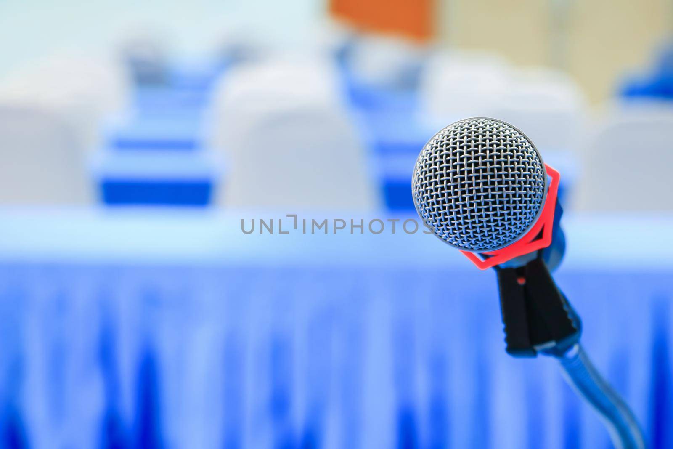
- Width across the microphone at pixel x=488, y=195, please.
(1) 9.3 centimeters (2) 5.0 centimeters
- 2
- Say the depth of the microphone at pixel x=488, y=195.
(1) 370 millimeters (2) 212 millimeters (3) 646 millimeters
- 1
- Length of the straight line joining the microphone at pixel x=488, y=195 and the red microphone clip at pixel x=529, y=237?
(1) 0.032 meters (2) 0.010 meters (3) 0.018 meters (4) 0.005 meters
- 1
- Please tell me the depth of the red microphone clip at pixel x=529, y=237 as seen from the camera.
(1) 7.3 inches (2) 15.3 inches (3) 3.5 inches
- 2
